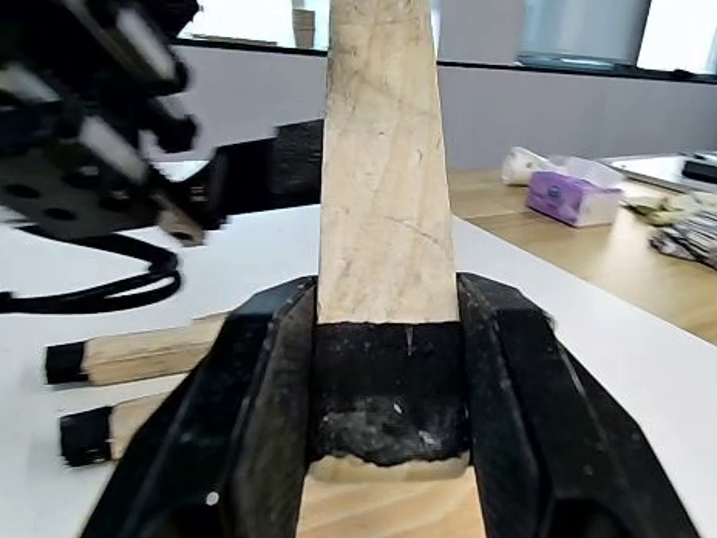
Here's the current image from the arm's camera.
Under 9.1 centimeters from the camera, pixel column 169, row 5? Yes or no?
no
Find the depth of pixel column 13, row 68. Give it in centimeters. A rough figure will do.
11 centimeters or so.
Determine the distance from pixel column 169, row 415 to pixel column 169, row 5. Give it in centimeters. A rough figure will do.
Best guess: 14 centimeters.
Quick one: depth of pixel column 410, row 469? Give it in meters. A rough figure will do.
Around 0.08 meters.
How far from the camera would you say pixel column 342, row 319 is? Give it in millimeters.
89 millimeters, roughly.
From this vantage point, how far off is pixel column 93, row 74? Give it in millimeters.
It's 135 millimeters away.
